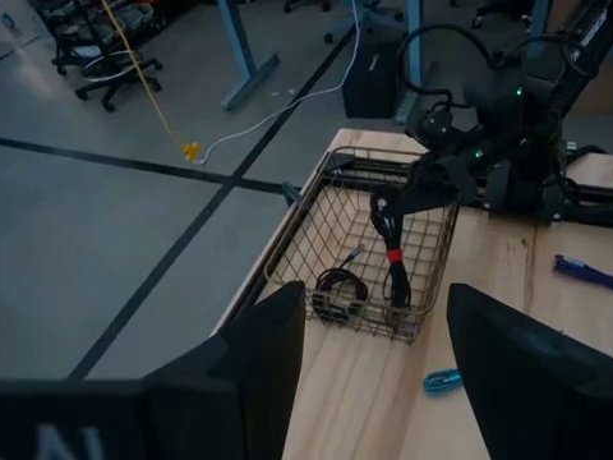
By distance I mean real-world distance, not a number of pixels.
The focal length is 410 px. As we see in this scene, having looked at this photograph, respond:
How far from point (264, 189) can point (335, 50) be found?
5.667 feet

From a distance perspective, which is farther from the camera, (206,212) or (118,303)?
(206,212)

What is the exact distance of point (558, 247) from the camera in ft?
2.001

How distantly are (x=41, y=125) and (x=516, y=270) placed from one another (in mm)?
3741

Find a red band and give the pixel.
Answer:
(393, 254)

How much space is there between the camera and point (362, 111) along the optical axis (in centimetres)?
260.0

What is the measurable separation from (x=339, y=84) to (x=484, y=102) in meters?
2.672

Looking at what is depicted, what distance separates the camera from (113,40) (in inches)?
150.82

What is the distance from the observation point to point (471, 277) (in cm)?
60.8

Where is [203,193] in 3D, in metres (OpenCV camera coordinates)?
(-0.571, -0.205, 2.395)

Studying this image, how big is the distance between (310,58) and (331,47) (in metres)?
0.209

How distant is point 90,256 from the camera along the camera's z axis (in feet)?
7.279

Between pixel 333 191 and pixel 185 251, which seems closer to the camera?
pixel 333 191

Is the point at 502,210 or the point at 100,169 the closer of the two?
the point at 502,210

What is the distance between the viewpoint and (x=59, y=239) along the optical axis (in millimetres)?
2373

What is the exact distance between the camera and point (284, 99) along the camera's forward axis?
299.2 centimetres

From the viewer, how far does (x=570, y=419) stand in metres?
0.056

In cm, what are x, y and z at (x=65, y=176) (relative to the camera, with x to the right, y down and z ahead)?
(-154.0, -34.1, 280.6)
